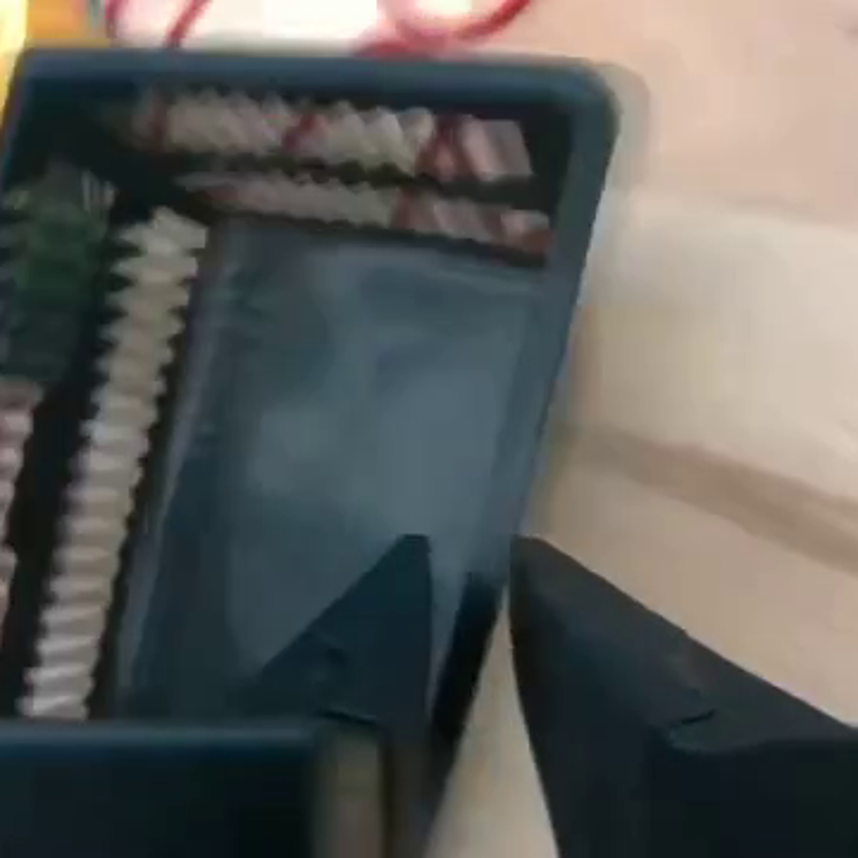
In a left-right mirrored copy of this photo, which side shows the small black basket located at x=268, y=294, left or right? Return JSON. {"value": "right"}
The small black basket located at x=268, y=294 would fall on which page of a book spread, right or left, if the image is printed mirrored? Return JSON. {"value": "right"}
